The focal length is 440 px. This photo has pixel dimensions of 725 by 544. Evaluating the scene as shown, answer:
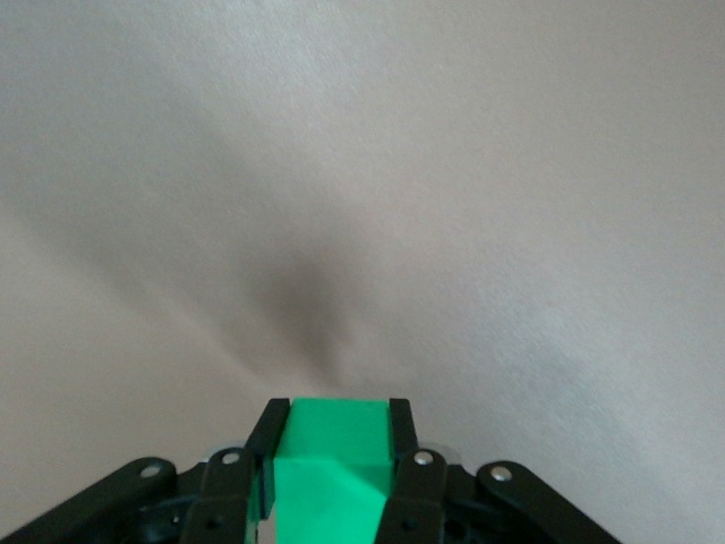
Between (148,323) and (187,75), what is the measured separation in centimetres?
10.7

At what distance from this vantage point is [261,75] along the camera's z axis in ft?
0.569

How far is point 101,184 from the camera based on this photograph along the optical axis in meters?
0.183

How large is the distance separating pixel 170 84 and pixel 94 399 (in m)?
0.144

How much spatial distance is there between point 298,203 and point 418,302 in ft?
0.220

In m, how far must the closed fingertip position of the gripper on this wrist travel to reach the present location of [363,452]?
0.046

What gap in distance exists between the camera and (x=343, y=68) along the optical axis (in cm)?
17.3

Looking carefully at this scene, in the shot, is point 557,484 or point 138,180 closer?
point 138,180

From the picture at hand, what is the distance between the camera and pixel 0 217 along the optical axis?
0.613 ft

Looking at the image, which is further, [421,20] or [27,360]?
[27,360]

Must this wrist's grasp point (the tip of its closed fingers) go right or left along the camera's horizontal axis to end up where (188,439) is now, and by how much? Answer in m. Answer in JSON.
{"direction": "left", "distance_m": 0.073}

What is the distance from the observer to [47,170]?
18.2 cm

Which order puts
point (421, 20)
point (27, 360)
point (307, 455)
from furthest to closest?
1. point (27, 360)
2. point (421, 20)
3. point (307, 455)

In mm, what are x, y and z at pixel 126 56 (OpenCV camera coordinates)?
(-95, -88, 172)

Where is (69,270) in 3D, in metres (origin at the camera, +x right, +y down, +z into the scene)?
(-0.130, -0.003, 0.191)

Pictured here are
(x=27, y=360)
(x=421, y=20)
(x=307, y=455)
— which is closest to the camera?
(x=307, y=455)

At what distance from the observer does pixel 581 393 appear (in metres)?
0.204

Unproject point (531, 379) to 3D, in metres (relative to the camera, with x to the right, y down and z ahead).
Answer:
(0.077, 0.047, 0.202)

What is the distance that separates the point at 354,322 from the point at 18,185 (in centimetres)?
15.4

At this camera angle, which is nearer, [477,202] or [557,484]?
[477,202]

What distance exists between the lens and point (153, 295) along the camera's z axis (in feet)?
0.633

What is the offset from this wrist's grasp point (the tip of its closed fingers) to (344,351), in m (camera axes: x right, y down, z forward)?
(0.001, -0.028, 0.035)

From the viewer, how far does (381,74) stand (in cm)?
17.5

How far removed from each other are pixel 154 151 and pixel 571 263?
182 mm

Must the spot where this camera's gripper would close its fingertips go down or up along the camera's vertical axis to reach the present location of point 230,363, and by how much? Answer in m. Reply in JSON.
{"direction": "up", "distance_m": 0.023}

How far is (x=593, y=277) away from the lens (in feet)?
0.624

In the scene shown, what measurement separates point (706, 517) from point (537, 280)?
5.99 inches
